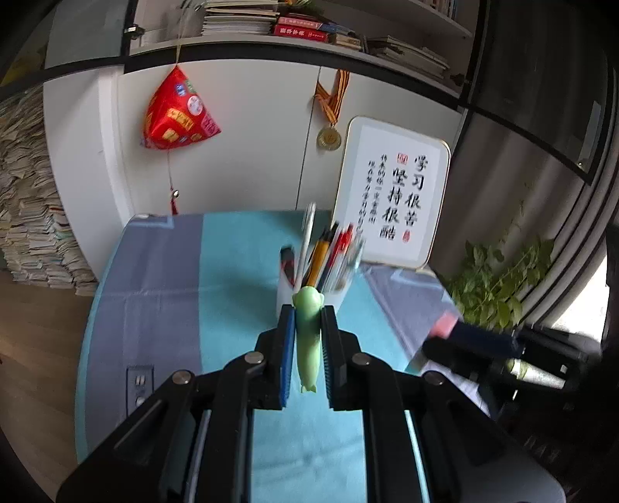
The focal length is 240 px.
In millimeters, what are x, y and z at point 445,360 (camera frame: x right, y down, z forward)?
(73, 58, 104)

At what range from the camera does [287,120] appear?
1.725 feet

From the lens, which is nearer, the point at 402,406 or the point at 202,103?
the point at 402,406

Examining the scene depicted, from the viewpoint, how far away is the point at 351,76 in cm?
47.3

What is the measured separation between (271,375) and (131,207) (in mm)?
732

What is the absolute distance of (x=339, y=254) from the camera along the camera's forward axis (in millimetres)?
241

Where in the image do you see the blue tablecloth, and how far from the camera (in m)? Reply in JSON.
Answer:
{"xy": [232, 263], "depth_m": 0.346}

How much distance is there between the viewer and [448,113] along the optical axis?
581mm

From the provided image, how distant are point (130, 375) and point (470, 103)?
40.97 inches

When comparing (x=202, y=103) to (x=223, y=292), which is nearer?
(x=223, y=292)

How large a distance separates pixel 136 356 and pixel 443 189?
0.52 meters

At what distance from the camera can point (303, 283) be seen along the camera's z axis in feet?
0.84

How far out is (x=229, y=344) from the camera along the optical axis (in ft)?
0.82

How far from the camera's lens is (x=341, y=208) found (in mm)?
370

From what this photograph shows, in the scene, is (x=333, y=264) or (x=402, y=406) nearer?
(x=402, y=406)

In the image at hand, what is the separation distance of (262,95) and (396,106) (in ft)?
1.21

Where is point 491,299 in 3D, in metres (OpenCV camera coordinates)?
(0.475, 0.123, 0.483)

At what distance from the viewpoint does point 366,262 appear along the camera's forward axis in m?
0.40
